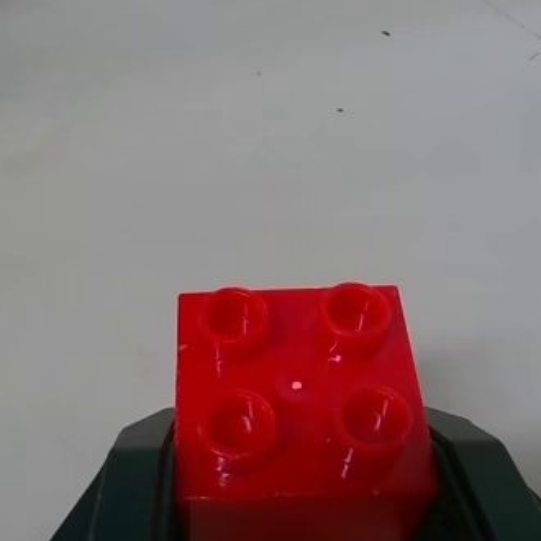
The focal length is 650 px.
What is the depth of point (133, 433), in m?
0.08
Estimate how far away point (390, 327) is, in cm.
8.5
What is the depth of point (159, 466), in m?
0.07
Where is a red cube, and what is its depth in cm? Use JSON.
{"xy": [304, 458], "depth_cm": 7.3}
